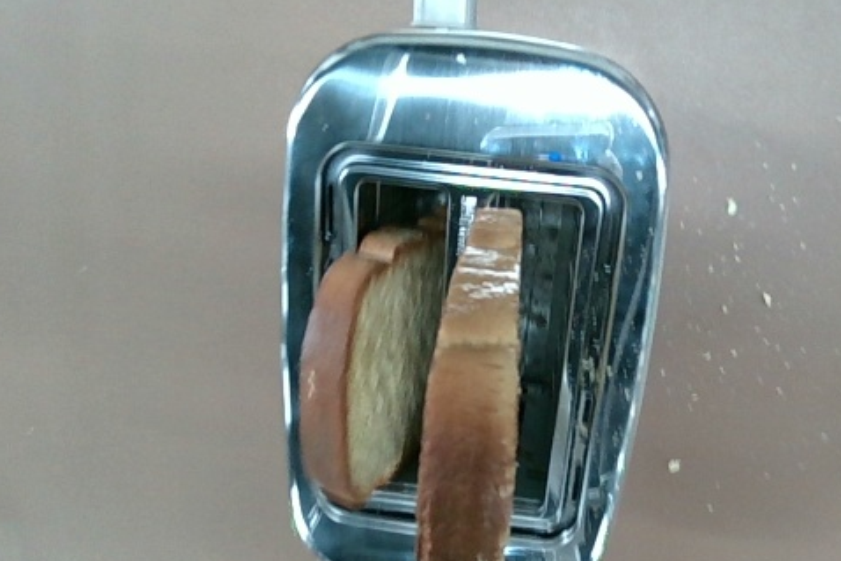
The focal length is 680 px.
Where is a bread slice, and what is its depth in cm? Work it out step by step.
Location: (375, 317)
Endpoints: (342, 506), (388, 227)
Size in pixels = √((388 - 342)² + (506 - 227)²) = 283 px
Physical size ≈ 11.2 cm
Distance from the camera = focal length × physical size / size in pixels = 680 × 11.2 / 283 = 26.9 cm
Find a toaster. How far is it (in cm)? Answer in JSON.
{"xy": [437, 118], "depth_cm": 24.9}
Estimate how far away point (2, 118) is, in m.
0.450
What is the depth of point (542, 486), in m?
0.302
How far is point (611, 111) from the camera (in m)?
0.244
